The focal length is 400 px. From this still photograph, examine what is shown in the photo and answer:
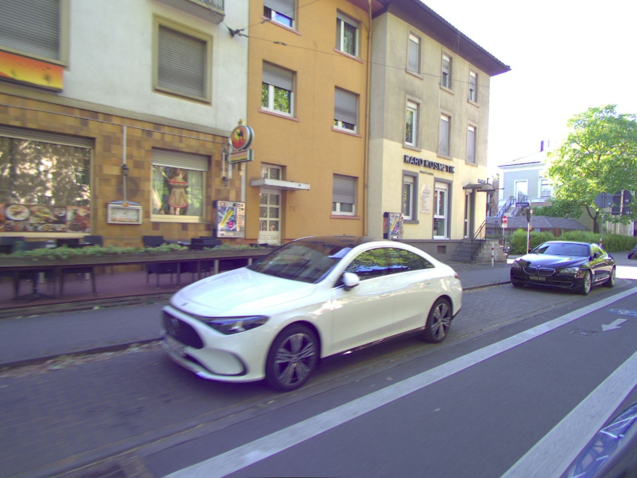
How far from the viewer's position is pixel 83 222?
911 centimetres

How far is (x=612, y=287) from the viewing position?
40.3ft

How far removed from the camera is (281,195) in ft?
43.3

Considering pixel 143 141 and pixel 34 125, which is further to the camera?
pixel 143 141

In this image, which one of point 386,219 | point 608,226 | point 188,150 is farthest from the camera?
point 608,226

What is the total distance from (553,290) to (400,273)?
7.77 metres

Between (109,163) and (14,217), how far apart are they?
89.3 inches

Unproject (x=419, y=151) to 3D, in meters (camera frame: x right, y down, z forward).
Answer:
(4.24, -3.56, 16.91)

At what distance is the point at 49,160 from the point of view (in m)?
8.67

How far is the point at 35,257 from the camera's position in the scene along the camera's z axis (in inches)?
221

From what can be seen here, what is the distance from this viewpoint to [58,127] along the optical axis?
843 centimetres

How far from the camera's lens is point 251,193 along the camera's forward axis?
1203 cm

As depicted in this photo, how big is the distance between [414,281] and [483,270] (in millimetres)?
10506

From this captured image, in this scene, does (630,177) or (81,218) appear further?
(630,177)

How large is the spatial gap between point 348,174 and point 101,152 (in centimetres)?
888

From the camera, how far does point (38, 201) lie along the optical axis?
8.55 m

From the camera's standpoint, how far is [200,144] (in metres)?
10.8

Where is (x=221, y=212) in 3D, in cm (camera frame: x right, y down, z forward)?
(-276, -74, 1107)

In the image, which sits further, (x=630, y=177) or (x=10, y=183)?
(x=630, y=177)

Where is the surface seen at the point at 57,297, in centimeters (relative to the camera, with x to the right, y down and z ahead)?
(-420, 91, 614)

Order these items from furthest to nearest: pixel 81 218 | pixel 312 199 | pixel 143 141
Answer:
pixel 312 199, pixel 143 141, pixel 81 218

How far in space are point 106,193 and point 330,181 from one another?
767cm

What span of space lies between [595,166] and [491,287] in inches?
1493
